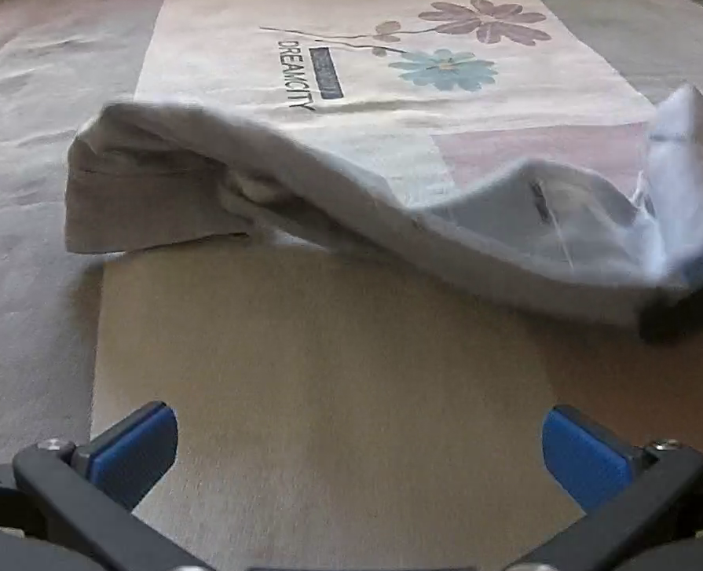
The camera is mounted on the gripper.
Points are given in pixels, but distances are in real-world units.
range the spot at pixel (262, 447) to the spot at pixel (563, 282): 11.5 centimeters
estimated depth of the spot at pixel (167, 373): 20.9 centimeters
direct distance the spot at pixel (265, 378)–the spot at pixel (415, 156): 15.1 centimeters
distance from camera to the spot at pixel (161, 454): 12.9 centimeters
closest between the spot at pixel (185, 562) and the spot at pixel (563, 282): The spot at pixel (185, 562)
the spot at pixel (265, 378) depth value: 20.9 centimeters
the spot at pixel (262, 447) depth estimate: 19.1 centimeters
